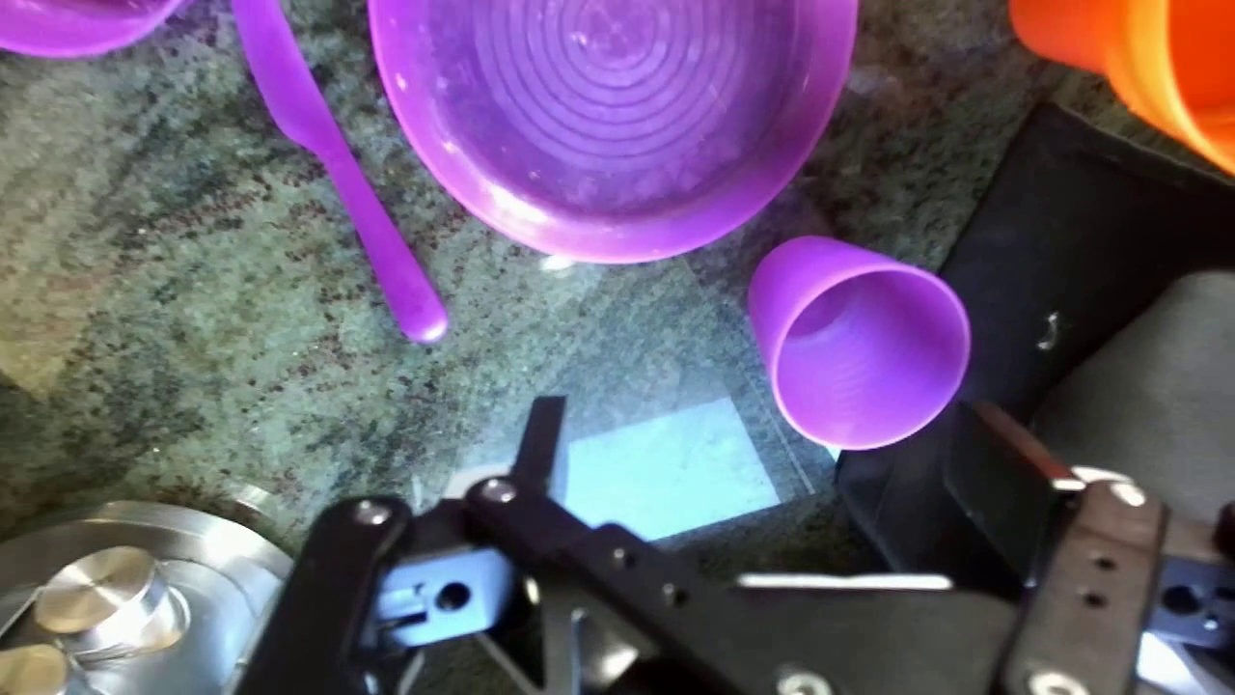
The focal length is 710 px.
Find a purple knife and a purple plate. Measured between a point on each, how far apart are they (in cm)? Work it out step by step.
Purple knife: at (338, 183), depth ~ 30.2 cm
Purple plate: at (618, 125), depth ~ 30.2 cm
Offset in the image plane ~ 12.2 cm
Depth offset = 30.2 - 30.2 = 0.0 cm
Total distance = sqrt(offset in the image plane**2 + depth offset**2) = sqrt(12.2**2 + 0.0**2) = 12.2 cm
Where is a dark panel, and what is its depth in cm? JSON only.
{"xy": [1080, 232], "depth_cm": 33.9}
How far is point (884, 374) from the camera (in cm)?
30.2
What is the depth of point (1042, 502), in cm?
12.5
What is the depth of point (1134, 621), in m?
0.080
